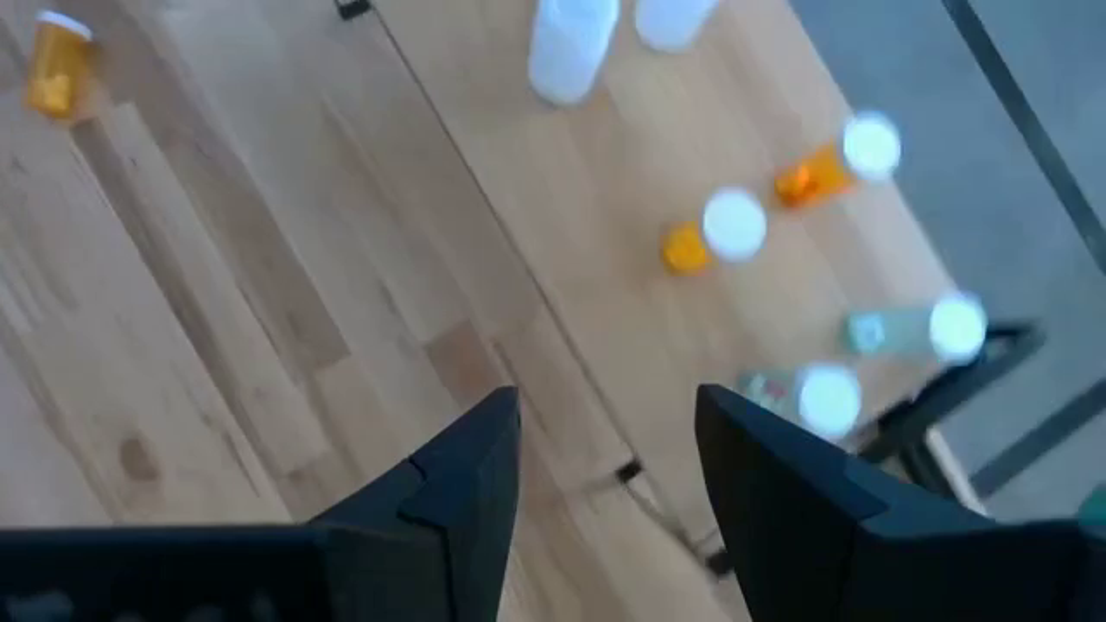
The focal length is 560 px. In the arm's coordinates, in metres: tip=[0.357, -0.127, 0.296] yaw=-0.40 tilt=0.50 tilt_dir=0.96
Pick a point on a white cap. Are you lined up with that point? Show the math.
White cap: pixel (735, 223)
Going straight down, the gripper lands at: (531, 389)
Error right in the picture ≈ 0.067 m
Error up in the picture ≈ 0.065 m
Picture right, in the arm's axes = (cos(yaw), sin(yaw)) = (cos(-0.40), sin(-0.40)) = (0.921, -0.389)
Picture up, in the arm's axes = (-sin(yaw), cos(yaw)) = (0.389, 0.921)
Move = error right × picture right + error up × picture up = 0.067 × (0.921, -0.389) + 0.065 × (0.389, 0.921) = (0.087, 0.034) m
Target = tip + move = (0.357, -0.127) + (0.087, 0.034) = (0.444, -0.093) m
Length of the move = √(0.087² + 0.034²) = 0.093 m
Lined up (within 0.02 m)? 0.093 ≥ 0.02, so no
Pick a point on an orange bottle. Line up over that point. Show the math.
Orange bottle: pixel (854, 161)
Going straight down, the gripper lands at: (531, 389)
Error right in the picture ≈ 0.121 m
Error up in the picture ≈ 0.094 m
Picture right, in the arm's axes = (cos(yaw), sin(yaw)) = (cos(-0.40), sin(-0.40)) = (0.921, -0.389)
Picture up, in the arm's axes = (-sin(yaw), cos(yaw)) = (0.389, 0.921)
Move = error right × picture right + error up × picture up = 0.121 × (0.921, -0.389) + 0.094 × (0.389, 0.921) = (0.148, 0.040) m
Target = tip + move = (0.357, -0.127) + (0.148, 0.040) = (0.505, -0.087) m
Length of the move = √(0.148² + 0.040²) = 0.153 m
Lined up to begin with (within 0.02 m)? 0.153 ≥ 0.02, so no
